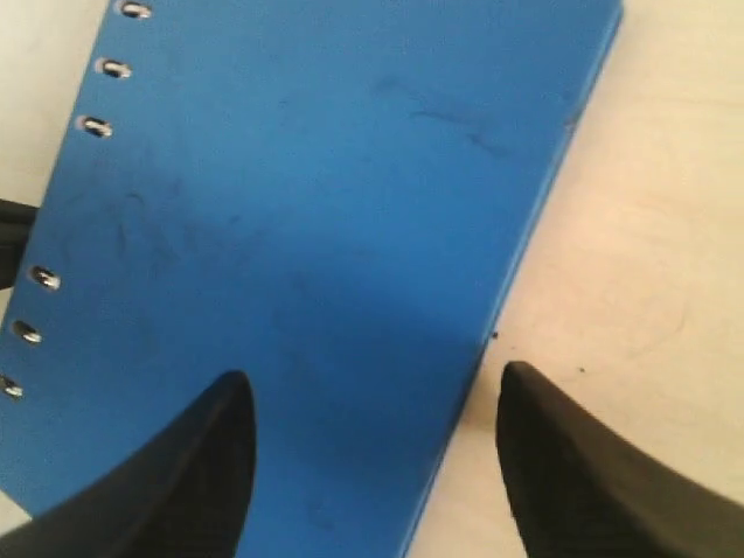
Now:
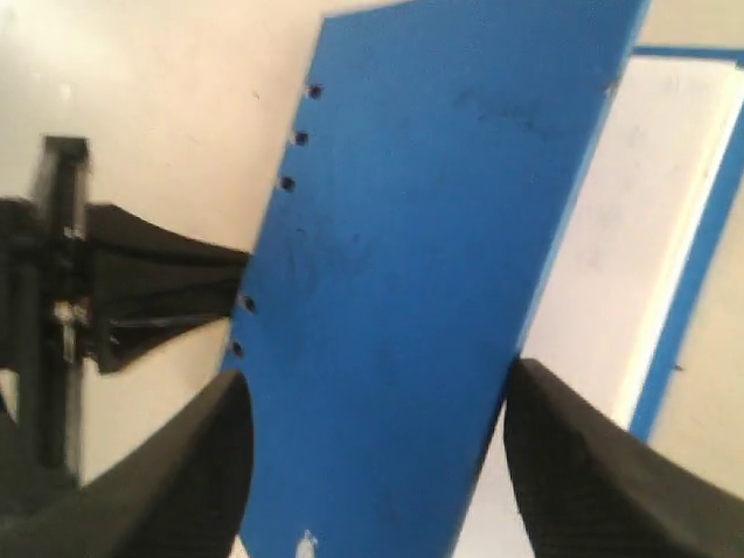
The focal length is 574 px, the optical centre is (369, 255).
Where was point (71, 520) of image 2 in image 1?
on the gripper
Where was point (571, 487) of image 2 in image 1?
on the gripper
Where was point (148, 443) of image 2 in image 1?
on the gripper
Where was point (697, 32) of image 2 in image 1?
out of view
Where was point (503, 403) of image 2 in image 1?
on the gripper
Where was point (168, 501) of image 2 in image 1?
on the gripper
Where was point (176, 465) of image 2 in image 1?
on the gripper
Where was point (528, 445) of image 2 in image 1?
on the gripper
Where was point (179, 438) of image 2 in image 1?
on the gripper
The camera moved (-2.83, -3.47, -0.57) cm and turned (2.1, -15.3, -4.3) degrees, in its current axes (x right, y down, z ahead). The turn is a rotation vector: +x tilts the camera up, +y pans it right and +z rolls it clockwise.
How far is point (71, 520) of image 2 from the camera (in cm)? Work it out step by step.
Same point in image 1: it moves with the camera, so can't triangulate
Estimated depth ≈ 6.7 cm
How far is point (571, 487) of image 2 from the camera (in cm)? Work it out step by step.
Same point in image 1: it moves with the camera, so can't triangulate
Estimated depth ≈ 7.8 cm
